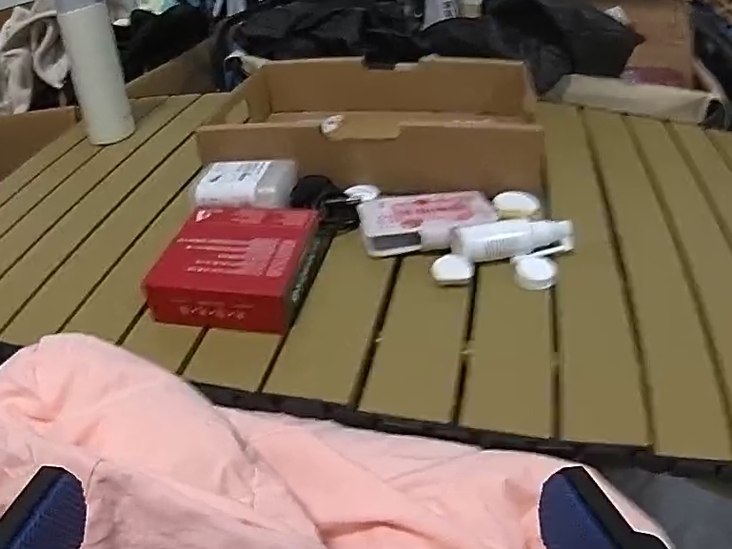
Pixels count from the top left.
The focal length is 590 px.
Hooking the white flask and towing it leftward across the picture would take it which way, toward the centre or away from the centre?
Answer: away from the centre
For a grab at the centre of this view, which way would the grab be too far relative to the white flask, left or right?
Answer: right
